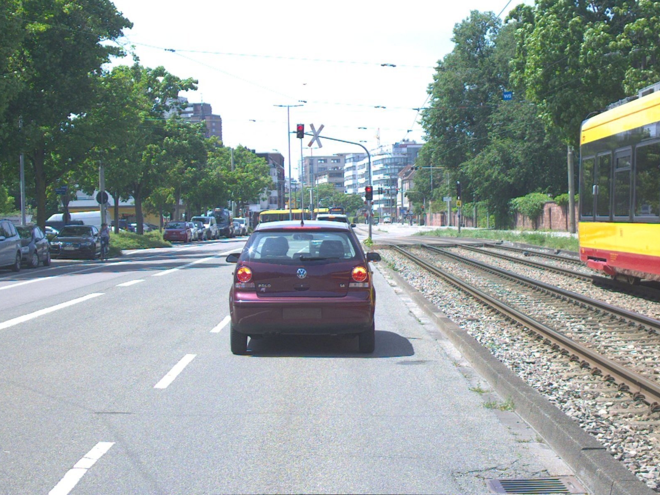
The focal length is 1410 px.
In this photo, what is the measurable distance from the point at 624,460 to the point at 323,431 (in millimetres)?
2459

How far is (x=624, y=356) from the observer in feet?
51.2

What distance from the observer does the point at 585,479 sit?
844cm

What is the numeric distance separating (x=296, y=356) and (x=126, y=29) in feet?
138

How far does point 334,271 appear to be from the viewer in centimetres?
1488

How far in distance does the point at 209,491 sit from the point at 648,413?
4.25 meters

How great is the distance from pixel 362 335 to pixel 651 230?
10.1m

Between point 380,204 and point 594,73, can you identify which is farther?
point 380,204

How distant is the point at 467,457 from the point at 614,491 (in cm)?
162

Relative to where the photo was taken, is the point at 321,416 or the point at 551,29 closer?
the point at 321,416

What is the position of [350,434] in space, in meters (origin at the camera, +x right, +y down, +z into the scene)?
(0.14, 1.33, 10.13)

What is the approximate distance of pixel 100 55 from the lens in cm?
5539

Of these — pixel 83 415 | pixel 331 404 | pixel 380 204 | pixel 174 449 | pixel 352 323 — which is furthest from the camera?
pixel 380 204

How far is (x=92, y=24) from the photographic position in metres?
54.2

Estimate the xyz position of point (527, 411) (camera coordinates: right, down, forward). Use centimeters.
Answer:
(154, 127, 1102)

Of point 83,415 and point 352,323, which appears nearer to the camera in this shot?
point 83,415

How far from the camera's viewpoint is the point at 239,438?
9.83 metres

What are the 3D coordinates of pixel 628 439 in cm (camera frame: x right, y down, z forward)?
(198, 126, 938)

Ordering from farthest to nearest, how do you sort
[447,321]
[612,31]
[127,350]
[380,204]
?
[380,204], [612,31], [447,321], [127,350]

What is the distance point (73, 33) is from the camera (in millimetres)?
54449

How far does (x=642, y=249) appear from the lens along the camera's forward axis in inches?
959

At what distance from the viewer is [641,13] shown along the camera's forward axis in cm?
6261

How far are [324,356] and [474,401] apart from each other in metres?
3.65
